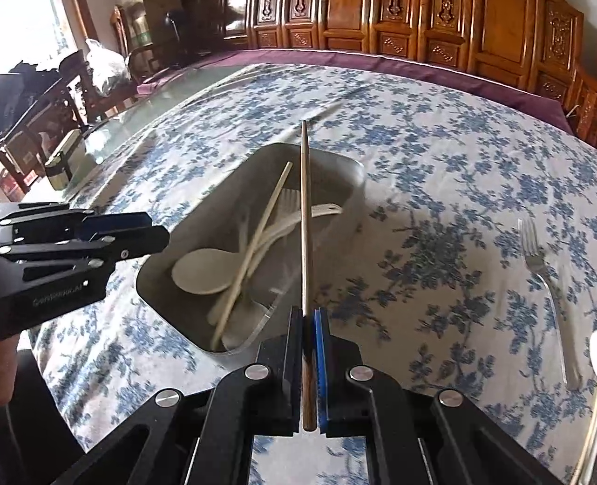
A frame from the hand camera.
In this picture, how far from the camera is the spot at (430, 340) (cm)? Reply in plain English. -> About 19.6 cm from the camera.
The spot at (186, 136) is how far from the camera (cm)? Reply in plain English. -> It's about 46.4 cm away.
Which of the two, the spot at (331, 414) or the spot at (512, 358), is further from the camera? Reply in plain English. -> It would be the spot at (512, 358).
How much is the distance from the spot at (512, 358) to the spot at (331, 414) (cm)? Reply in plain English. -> Approximately 19.8 cm.
